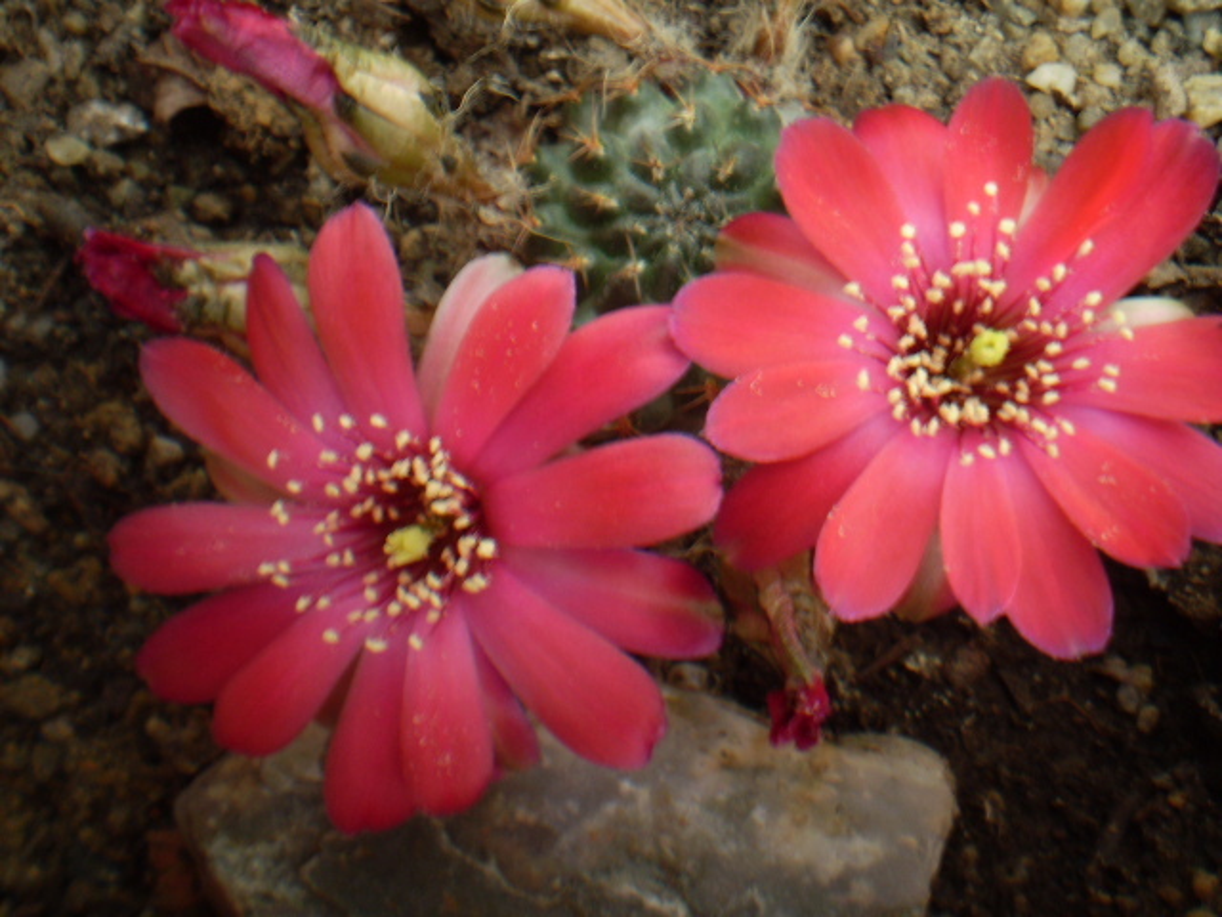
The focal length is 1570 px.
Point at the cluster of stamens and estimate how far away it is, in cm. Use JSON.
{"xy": [982, 342], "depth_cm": 12.0}
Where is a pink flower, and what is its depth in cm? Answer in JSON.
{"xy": [426, 528], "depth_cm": 12.3}
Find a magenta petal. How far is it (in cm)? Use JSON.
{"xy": [610, 495], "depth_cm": 11.1}
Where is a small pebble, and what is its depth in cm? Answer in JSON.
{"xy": [107, 123], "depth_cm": 14.8}
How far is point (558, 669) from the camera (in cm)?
11.5
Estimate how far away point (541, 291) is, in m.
0.11
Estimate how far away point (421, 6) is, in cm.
15.1
